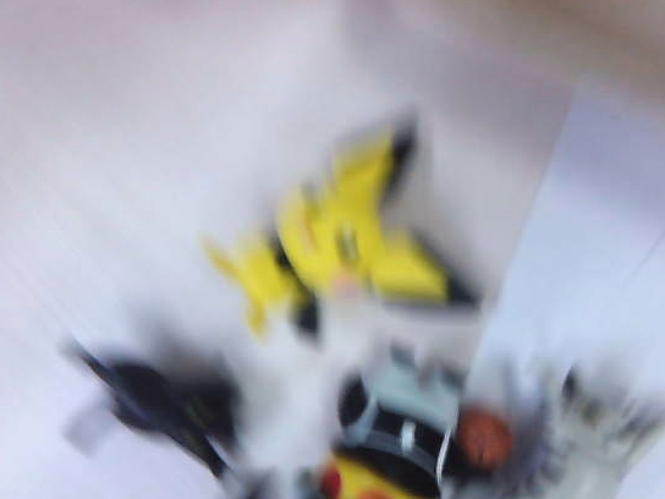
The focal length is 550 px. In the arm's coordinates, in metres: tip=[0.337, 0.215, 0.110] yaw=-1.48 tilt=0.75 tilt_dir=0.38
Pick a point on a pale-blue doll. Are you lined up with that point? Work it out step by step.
Pale-blue doll: at (404, 449)
Spot straight below the gripper: (365, 431)
Error right in the picture ≈ 0.011 m
Error up in the picture ≈ -0.004 m
Picture right, in the arm's axes = (cos(yaw), sin(yaw)) = (cos(-1.48), sin(-1.48)) = (0.091, -0.996)
Picture up, in the arm's axes = (-sin(yaw), cos(yaw)) = (0.996, 0.091)
Move = error right · picture right + error up · picture up = 0.011 · (0.091, -0.996) + (-0.004) · (0.996, 0.091) = (-0.003, -0.011) m
New position = tip + move = (0.337, 0.215) + (-0.003, -0.011) = (0.334, 0.204) m
Distance to move = √((-0.003)² + (-0.011)²) = 0.011 m
Lined up (within 0.02 m)? 0.011 < 0.02, so yes
